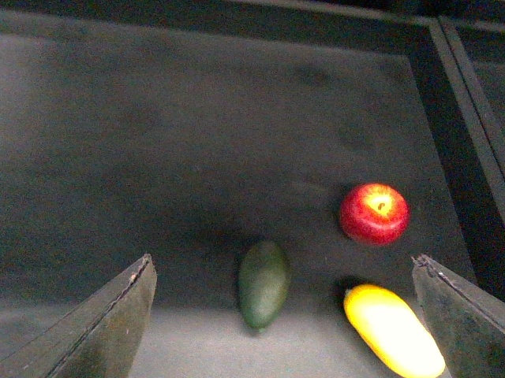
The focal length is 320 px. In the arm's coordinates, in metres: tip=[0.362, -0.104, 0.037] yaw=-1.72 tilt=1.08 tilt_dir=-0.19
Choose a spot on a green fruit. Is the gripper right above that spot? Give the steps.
Green fruit: at (264, 284)
Where the gripper would land: (234, 349)
Offset right in the picture ≈ 0.026 m
Offset up in the picture ≈ 0.056 m
Picture right, in the arm's axes = (cos(yaw), sin(yaw)) = (cos(-1.72), sin(-1.72)) = (-0.149, -0.989)
Picture up, in the arm's axes = (-sin(yaw), cos(yaw)) = (0.989, -0.149)
Move = offset right * picture right + offset up * picture up = 0.026 * (-0.149, -0.989) + 0.056 * (0.989, -0.149) = (0.052, -0.034) m
Target = tip + move = (0.362, -0.104) + (0.052, -0.034) = (0.414, -0.138) m
Length of the move = sqrt(0.052^2 + (-0.034)^2) = 0.062 m
Lined up (within 0.02 m)? 0.062 >= 0.02, so no
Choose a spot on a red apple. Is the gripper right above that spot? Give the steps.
Red apple: at (375, 213)
Where the gripper would land: (234, 349)
Offset right in the picture ≈ 0.152 m
Offset up in the picture ≈ 0.138 m
Picture right, in the arm's axes = (cos(yaw), sin(yaw)) = (cos(-1.72), sin(-1.72)) = (-0.149, -0.989)
Picture up, in the arm's axes = (-sin(yaw), cos(yaw)) = (0.989, -0.149)
Move = offset right * picture right + offset up * picture up = 0.152 * (-0.149, -0.989) + 0.138 * (0.989, -0.149) = (0.114, -0.171) m
Target = tip + move = (0.362, -0.104) + (0.114, -0.171) = (0.476, -0.275) m
Length of the move = sqrt(0.114^2 + (-0.171)^2) = 0.206 m
Lined up (within 0.02 m)? 0.206 >= 0.02, so no
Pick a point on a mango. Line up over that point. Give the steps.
Mango: at (394, 331)
Where the gripper would land: (234, 349)
Offset right in the picture ≈ 0.160 m
Offset up in the picture ≈ 0.015 m
Picture right, in the arm's axes = (cos(yaw), sin(yaw)) = (cos(-1.72), sin(-1.72)) = (-0.149, -0.989)
Picture up, in the arm's axes = (-sin(yaw), cos(yaw)) = (0.989, -0.149)
Move = offset right * picture right + offset up * picture up = 0.160 * (-0.149, -0.989) + 0.015 * (0.989, -0.149) = (-0.009, -0.160) m
Target = tip + move = (0.362, -0.104) + (-0.009, -0.160) = (0.353, -0.264) m
Length of the move = sqrt((-0.009)^2 + (-0.160)^2) = 0.160 m
Already lined up (within 0.02 m)? 0.160 >= 0.02, so no
